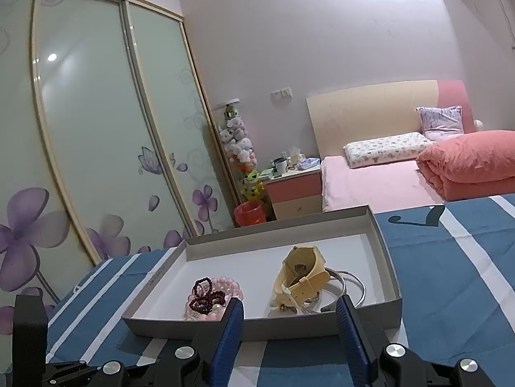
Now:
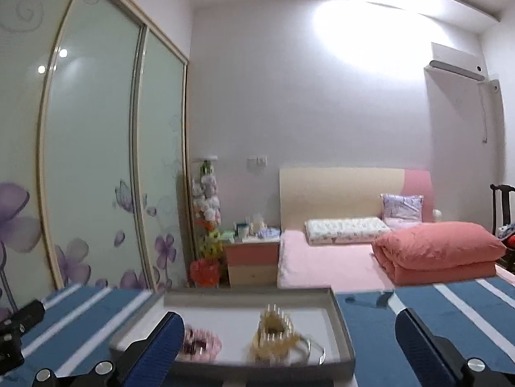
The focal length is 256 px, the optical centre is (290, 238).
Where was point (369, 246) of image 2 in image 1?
[413, 162]
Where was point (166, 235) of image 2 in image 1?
[202, 186]
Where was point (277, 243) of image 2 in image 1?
[318, 171]
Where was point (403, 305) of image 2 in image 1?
[457, 221]
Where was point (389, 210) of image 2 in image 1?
[428, 123]
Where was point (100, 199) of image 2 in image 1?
[124, 170]
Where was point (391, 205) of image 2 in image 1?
[429, 118]
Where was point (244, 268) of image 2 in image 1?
[289, 202]
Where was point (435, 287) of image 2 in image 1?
[491, 199]
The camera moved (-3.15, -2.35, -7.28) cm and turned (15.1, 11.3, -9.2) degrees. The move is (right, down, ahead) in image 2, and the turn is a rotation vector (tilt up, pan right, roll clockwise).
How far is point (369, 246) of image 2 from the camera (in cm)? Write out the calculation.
Match in image 1: (413, 162)
Lens distortion: too large to triangulate
Depth by eye ≈ 178.4 cm
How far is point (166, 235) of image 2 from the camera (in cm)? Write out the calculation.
Match in image 1: (202, 186)
Lens distortion: too large to triangulate
Depth by eye ≈ 182.9 cm
